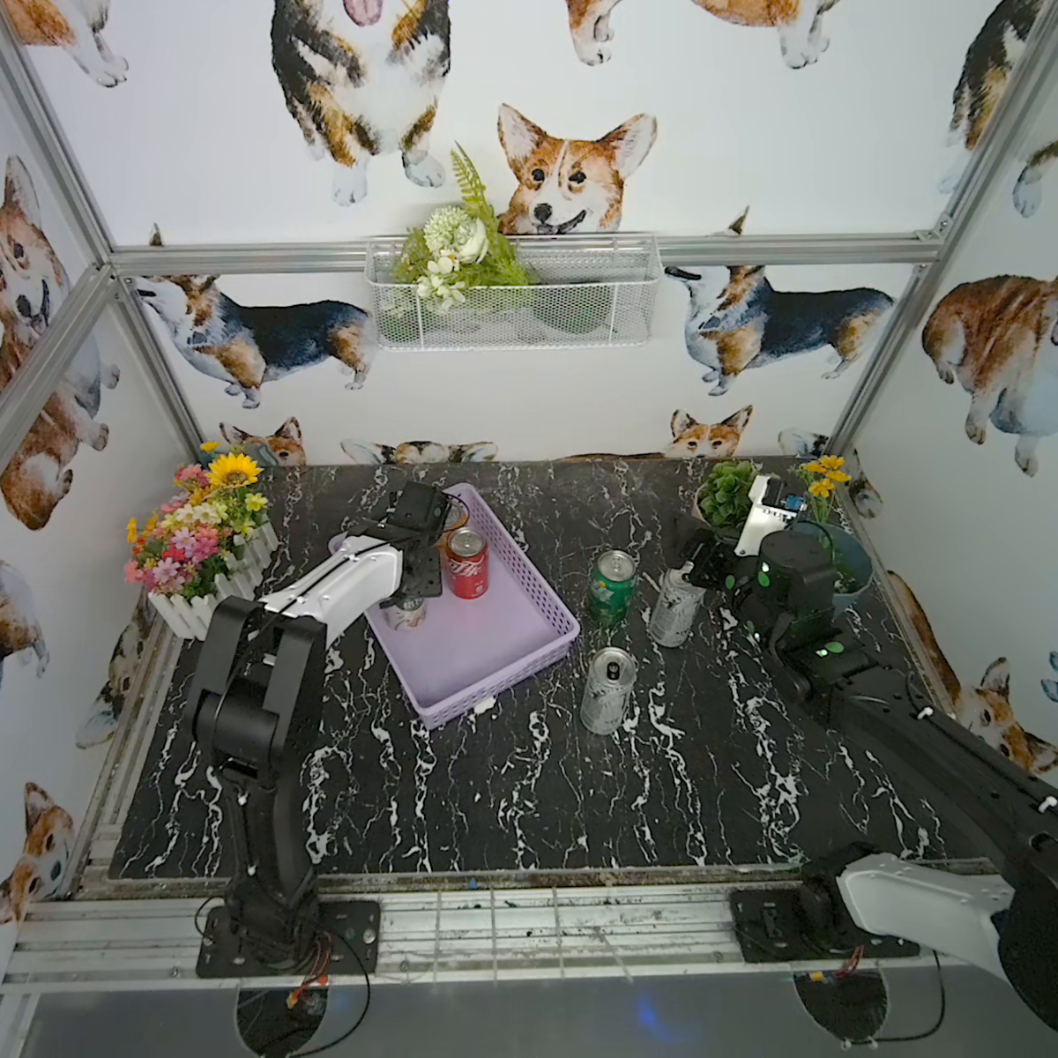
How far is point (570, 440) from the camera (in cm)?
125.8
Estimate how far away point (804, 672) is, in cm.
60.5
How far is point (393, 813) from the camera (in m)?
0.845
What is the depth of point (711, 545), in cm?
72.3
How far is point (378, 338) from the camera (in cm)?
94.2
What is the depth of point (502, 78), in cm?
79.7
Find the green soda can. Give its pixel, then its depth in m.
(611, 590), 0.956 m
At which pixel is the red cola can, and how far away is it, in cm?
(468, 547), 97.5 cm
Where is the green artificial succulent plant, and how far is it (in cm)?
(726, 495), 99.8 cm
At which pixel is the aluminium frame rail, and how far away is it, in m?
(91, 945), 0.761 m
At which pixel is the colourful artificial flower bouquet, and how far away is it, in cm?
(182, 549), 89.3 cm
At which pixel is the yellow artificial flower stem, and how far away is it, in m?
(822, 474), 0.963 m
